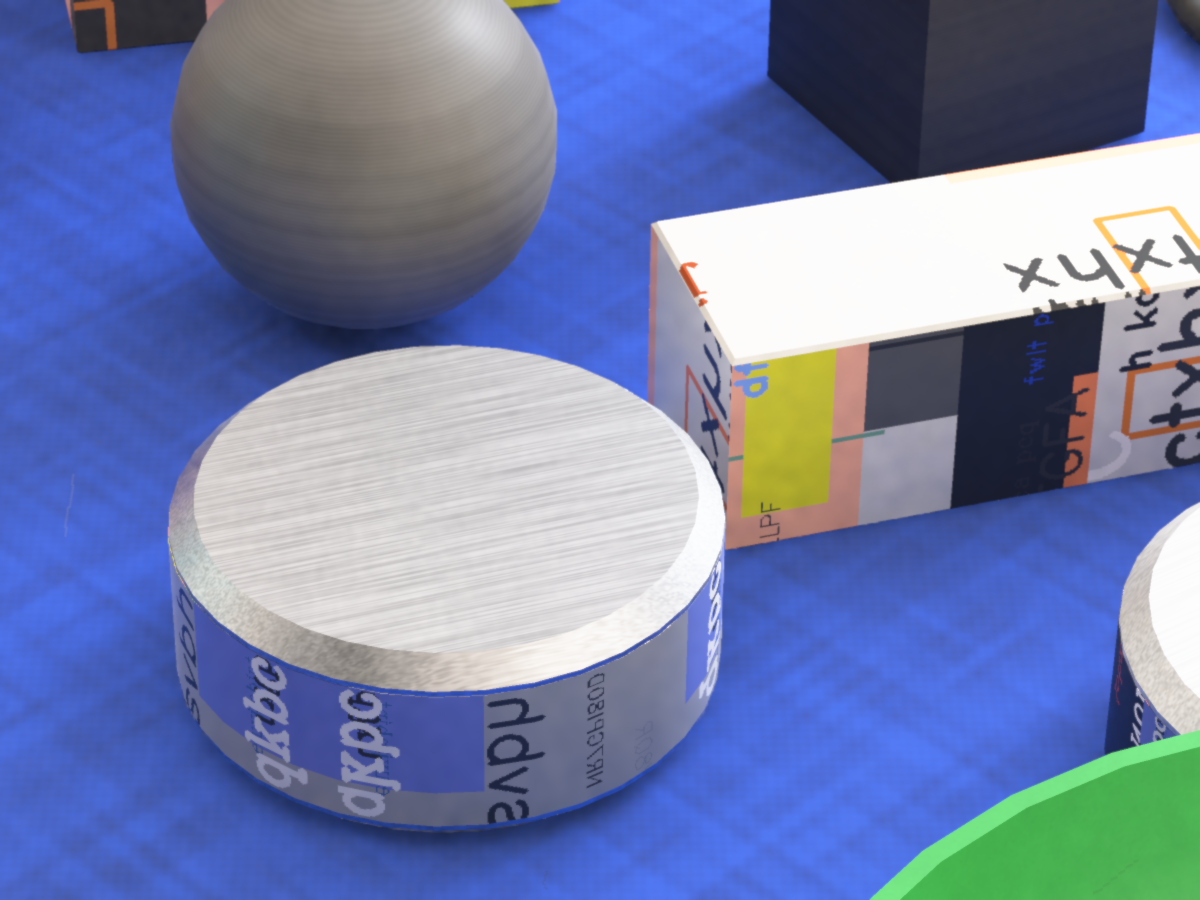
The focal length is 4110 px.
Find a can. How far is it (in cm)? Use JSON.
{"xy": [447, 588], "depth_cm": 60.7}
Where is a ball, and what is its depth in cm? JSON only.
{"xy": [364, 152], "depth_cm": 67.6}
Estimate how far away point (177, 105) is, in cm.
69.9
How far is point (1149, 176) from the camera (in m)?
0.692
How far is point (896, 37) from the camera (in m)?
0.742
